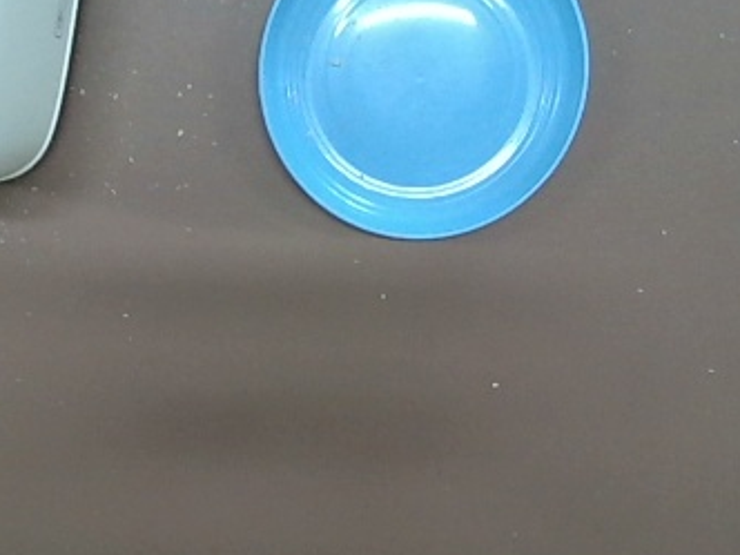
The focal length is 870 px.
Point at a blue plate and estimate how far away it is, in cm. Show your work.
Position in the image: (424, 61)
Endpoints: (259, 70), (587, 70)
Span in the image = 587 - 259 = 328 px
Real span ≈ 19.7 cm
Distance from the camera = focal length · real span / span in the image = 870 · 19.7 / 328 = 52.3 cm
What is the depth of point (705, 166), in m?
0.553
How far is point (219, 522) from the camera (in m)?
0.622
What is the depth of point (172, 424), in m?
0.605
